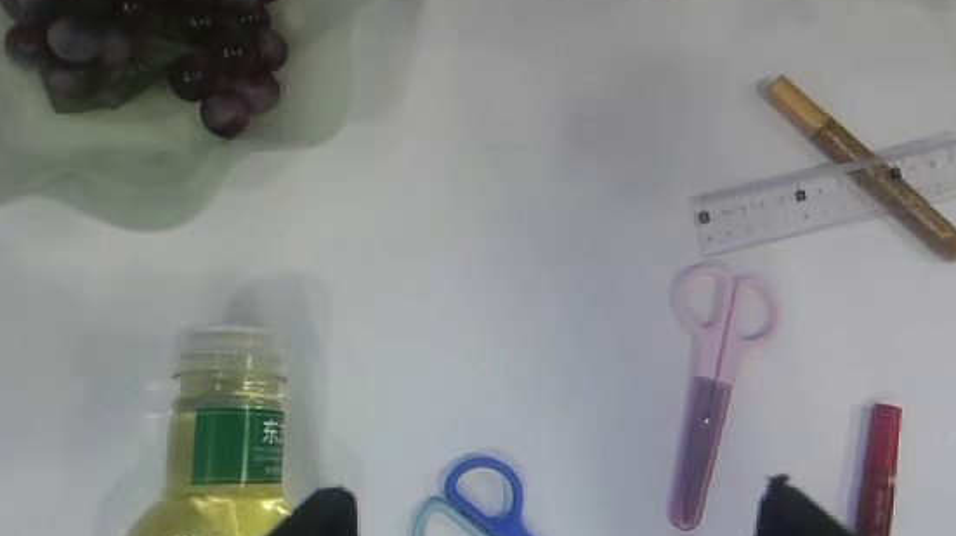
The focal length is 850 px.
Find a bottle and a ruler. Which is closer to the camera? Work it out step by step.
Bottle: pixel (222, 500), depth ≈ 29.3 cm
Ruler: pixel (948, 167), depth ≈ 43.1 cm
Compare the depths: 29.3 < 43.1
Closer to the camera: bottle
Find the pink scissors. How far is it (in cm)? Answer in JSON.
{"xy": [720, 344], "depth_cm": 39.4}
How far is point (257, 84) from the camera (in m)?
0.34
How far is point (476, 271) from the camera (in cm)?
38.0
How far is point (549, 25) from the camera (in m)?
0.41
